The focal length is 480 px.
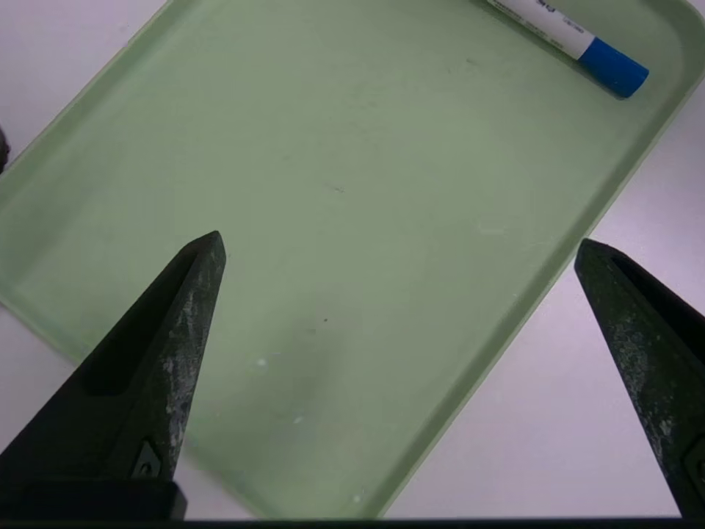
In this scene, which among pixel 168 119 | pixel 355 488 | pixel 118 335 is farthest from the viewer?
pixel 168 119

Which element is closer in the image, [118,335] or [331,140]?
[118,335]

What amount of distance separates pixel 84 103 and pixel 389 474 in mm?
266

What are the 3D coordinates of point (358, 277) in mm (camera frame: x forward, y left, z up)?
(264, -4, -7)

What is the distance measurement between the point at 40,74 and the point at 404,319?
0.255 meters

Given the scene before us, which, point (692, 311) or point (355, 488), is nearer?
point (692, 311)

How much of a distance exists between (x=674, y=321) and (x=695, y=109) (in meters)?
0.266

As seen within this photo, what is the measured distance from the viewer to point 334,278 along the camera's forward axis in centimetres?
26.4

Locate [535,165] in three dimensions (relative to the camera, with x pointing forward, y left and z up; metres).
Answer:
(0.275, -0.108, 0.058)

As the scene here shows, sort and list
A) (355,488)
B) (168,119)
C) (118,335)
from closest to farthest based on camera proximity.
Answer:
(118,335), (355,488), (168,119)

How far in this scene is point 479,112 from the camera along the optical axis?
0.913ft

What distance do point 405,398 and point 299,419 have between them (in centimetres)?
5.8

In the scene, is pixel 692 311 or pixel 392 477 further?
pixel 392 477

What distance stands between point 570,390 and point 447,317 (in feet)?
0.262

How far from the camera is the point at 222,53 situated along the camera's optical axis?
28.0 cm

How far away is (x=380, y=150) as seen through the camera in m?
0.274

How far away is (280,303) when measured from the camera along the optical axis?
0.261 meters

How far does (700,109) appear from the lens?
283mm

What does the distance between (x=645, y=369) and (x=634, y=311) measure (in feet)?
0.038

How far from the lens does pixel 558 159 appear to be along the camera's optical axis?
27.6 cm

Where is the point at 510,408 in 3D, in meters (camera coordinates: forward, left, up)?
(0.259, -0.088, -0.079)

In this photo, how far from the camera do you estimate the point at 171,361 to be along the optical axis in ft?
0.288

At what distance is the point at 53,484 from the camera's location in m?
0.061
